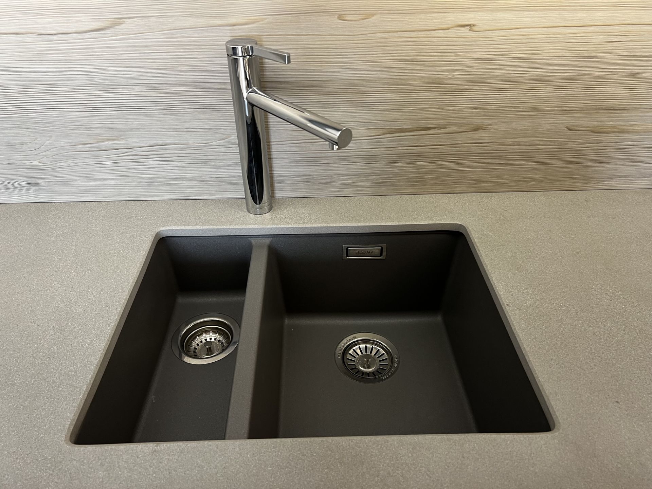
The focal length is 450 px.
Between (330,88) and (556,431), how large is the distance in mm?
646

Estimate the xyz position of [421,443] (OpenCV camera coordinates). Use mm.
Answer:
(114, 237, 540)

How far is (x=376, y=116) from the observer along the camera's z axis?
87cm

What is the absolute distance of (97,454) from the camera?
53cm

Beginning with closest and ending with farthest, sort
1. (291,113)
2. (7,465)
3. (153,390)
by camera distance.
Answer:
1. (7,465)
2. (291,113)
3. (153,390)

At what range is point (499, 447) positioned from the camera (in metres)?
0.53

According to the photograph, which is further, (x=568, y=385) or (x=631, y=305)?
(x=631, y=305)

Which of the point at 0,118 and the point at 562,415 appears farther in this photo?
the point at 0,118

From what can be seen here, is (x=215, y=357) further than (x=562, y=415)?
Yes

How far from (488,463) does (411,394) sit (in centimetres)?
33

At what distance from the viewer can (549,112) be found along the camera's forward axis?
2.88 feet

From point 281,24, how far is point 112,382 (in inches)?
24.8

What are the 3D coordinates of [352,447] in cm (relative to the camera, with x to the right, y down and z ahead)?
(3, 24, 54)

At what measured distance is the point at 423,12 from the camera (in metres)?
0.76

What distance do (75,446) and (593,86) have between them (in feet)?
3.32

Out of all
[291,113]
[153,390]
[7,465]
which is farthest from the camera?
[153,390]

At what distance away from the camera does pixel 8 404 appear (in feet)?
1.91

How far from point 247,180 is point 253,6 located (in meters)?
0.30

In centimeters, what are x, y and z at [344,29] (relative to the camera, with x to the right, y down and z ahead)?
(3, -37, 77)

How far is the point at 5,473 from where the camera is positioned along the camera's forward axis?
1.69ft

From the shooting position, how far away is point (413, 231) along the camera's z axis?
90cm

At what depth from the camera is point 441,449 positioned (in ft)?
1.74

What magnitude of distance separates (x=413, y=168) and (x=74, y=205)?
72 cm
